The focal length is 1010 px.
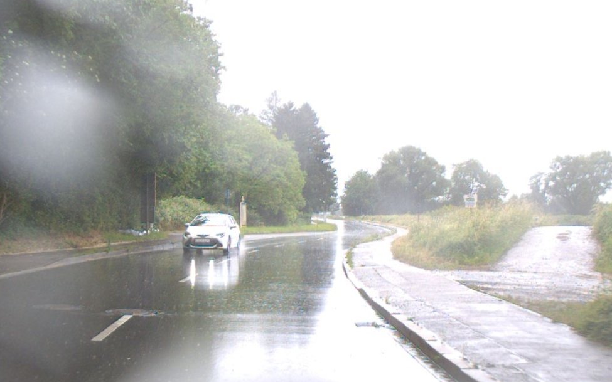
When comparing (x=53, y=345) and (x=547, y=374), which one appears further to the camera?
(x=53, y=345)

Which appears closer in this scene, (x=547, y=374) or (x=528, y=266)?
(x=547, y=374)

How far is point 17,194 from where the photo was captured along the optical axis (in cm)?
3029

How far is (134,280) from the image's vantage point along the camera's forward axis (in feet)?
159

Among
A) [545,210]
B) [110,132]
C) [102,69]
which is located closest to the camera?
[102,69]

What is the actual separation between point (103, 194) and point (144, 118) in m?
3.50

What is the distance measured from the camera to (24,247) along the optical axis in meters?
30.8

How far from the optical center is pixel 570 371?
9092 millimetres

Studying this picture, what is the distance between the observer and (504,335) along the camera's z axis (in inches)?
460

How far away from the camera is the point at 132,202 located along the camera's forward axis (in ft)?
154

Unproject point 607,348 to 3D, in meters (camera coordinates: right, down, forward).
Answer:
(3.02, 1.51, 10.35)

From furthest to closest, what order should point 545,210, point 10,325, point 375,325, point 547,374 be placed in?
point 545,210
point 10,325
point 375,325
point 547,374

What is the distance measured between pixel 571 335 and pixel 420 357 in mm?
1870

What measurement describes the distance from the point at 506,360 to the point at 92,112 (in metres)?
25.1

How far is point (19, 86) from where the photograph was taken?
26510mm

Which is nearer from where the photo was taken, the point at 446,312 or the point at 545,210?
the point at 446,312

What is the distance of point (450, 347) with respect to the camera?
11018mm

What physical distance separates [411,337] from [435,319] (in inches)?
35.6

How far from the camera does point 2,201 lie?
1156 inches

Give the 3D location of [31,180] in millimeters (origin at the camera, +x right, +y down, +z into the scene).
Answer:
(-8662, -299, 31482)

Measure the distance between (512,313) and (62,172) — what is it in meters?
23.6

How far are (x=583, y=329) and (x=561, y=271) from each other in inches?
504

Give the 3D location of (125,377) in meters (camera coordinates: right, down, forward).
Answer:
(-1.64, 1.62, 9.11)
